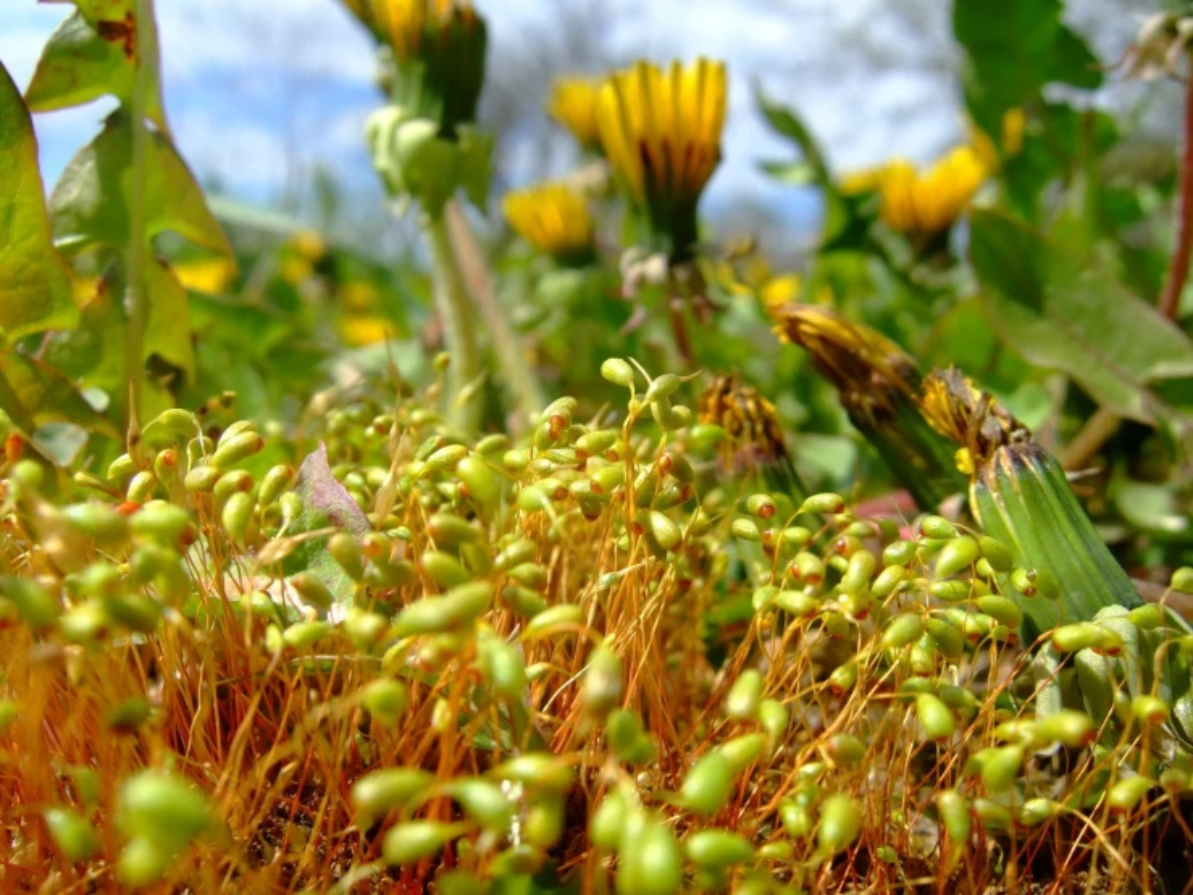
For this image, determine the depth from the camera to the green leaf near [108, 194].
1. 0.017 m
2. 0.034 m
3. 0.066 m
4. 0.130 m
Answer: 4. 0.130 m
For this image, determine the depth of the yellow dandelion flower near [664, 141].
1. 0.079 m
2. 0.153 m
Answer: 2. 0.153 m
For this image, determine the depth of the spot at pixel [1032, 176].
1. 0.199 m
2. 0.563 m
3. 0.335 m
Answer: 1. 0.199 m
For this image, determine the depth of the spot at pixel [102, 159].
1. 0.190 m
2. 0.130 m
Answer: 2. 0.130 m
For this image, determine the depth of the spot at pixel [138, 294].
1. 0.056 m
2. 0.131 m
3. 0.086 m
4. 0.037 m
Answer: 2. 0.131 m
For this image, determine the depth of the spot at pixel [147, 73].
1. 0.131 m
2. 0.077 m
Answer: 1. 0.131 m
